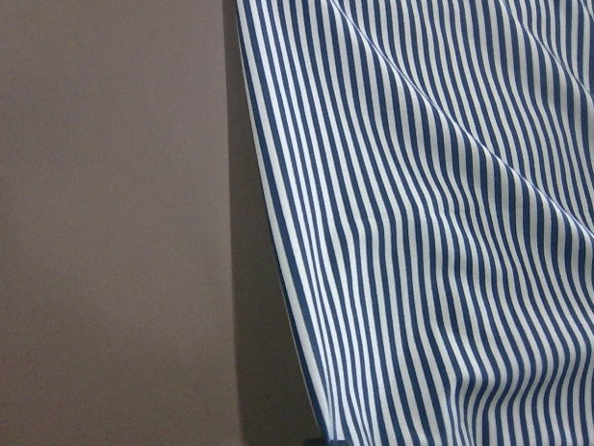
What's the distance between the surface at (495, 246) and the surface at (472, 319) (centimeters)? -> 4.1 cm
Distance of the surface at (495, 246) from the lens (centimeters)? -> 23.0 cm
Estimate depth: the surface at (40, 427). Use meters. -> 0.169 m
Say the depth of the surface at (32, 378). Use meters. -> 0.173 m
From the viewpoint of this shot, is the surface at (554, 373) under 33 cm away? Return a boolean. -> True
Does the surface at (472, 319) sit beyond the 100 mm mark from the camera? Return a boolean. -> True
